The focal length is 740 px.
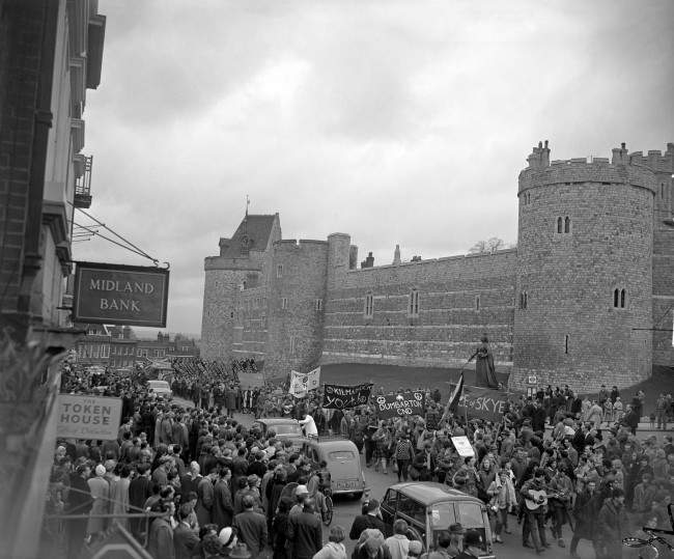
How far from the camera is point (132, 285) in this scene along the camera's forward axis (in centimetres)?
888

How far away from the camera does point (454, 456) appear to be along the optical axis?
14.9m

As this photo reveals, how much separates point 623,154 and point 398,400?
17.4 m

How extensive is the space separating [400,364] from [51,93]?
4072cm

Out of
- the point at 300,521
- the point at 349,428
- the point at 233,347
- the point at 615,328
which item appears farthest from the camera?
the point at 233,347

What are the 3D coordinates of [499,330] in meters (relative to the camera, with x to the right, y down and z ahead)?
(8.50, 2.66, 38.81)

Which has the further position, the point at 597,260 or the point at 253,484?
the point at 597,260

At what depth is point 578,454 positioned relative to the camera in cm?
1588

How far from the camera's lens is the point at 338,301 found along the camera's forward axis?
5506 cm

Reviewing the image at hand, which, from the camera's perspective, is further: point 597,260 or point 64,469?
point 597,260

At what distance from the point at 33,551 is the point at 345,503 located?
40.2 ft

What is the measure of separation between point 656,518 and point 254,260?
7047 centimetres

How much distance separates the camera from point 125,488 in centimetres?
999

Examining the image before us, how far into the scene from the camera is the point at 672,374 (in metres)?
32.2

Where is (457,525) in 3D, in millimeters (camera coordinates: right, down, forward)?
(1321, 2687, 8102)

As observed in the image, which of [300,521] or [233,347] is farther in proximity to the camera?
[233,347]

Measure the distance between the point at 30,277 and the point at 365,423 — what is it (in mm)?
15256

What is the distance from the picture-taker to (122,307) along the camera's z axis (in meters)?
8.87

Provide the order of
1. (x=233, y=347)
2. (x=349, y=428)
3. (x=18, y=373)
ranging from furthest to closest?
(x=233, y=347), (x=349, y=428), (x=18, y=373)

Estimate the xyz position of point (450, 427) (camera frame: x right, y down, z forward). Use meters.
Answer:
(2.80, 3.65, 18.25)

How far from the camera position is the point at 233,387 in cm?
3312

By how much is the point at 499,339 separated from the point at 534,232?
7.59m

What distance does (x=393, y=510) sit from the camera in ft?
36.0
